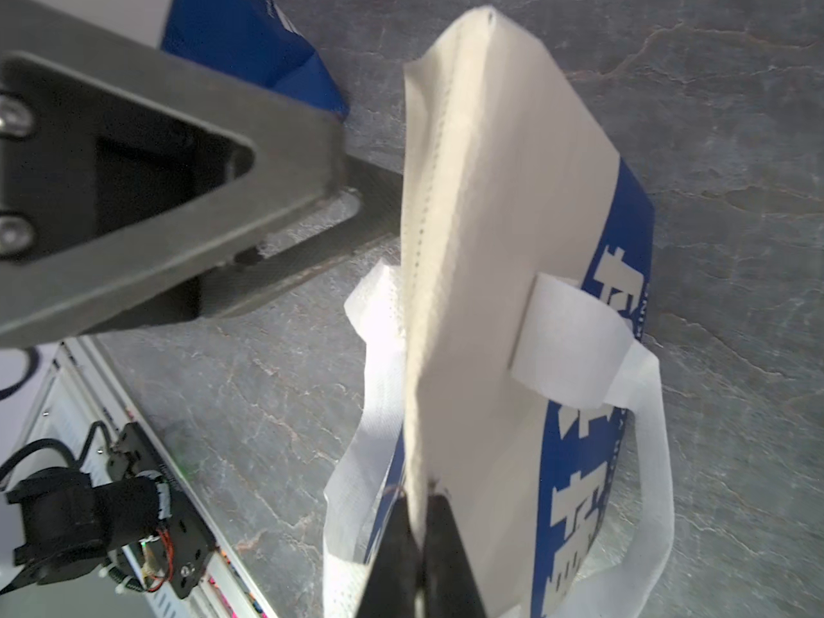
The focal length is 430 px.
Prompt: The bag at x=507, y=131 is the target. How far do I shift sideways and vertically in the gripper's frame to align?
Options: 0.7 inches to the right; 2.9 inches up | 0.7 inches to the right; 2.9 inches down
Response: 0.7 inches to the right; 2.9 inches up

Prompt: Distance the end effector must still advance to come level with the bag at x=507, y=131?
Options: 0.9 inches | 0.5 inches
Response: 0.9 inches

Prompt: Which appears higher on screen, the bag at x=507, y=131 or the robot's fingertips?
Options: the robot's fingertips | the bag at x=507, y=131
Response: the bag at x=507, y=131

